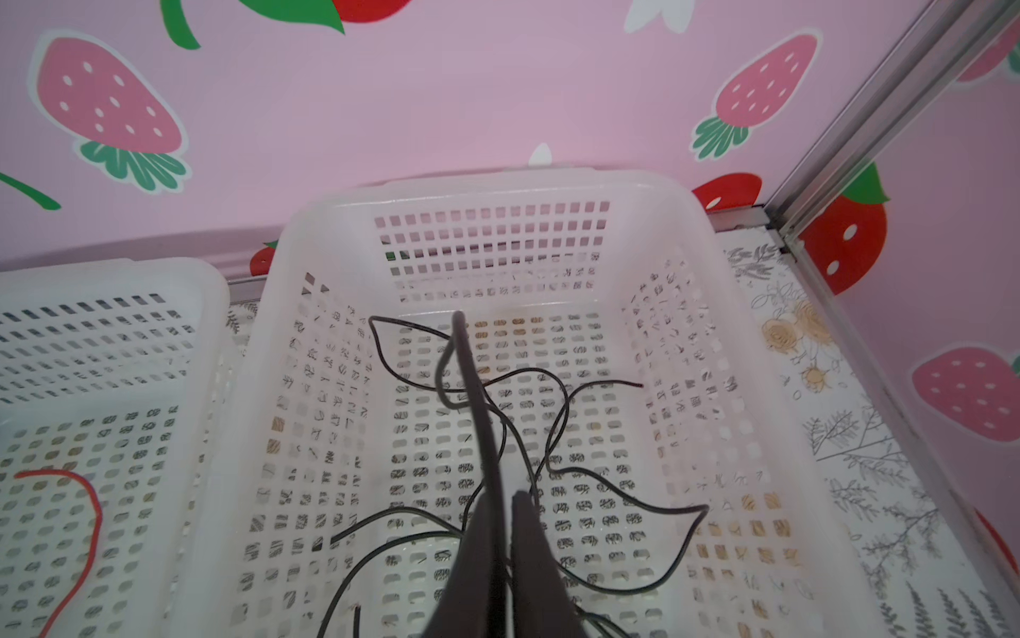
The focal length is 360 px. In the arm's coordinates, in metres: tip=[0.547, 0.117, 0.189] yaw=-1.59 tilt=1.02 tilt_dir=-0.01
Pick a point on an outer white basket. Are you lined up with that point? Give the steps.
Outer white basket: at (579, 262)
Where the gripper would land, going straight down: (505, 532)
Error right in the image: about 0.062 m
Error up in the image: about 0.171 m
Image right, in the arm's axes = (cos(yaw), sin(yaw)) = (cos(-1.59), sin(-1.59)) = (-0.019, -1.000)
Image up, in the arm's axes = (-sin(yaw), cos(yaw)) = (1.000, -0.019)
Move = error right * image right + error up * image up = 0.062 * (-0.019, -1.000) + 0.171 * (1.000, -0.019) = (0.170, -0.065) m
Goal = tip + move = (0.547, 0.117) + (0.170, -0.065) = (0.717, 0.052) m
Length of the move = sqrt(0.170^2 + (-0.065)^2) = 0.182 m
Lined up (within 0.02 m)? 0.182 >= 0.02, so no
